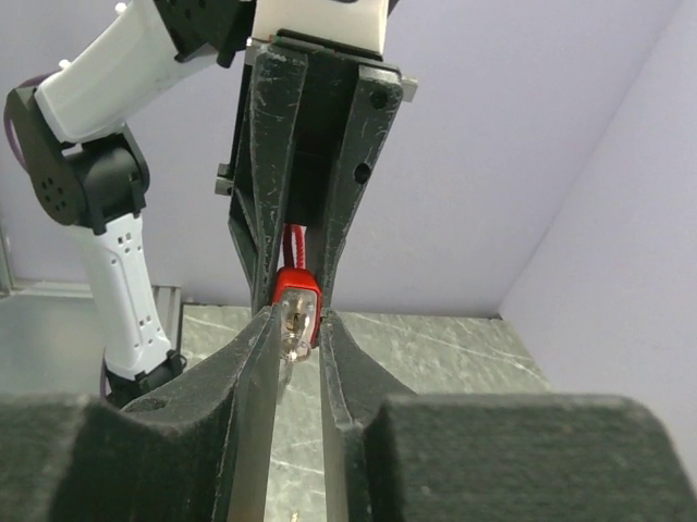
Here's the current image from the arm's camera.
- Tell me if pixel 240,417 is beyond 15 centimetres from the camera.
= no
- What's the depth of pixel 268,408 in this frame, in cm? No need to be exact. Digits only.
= 11
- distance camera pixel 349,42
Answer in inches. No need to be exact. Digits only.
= 8
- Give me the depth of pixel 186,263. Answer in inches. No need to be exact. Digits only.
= 34
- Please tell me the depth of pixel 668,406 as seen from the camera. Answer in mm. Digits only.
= 738
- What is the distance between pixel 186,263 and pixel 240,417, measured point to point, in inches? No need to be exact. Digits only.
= 33
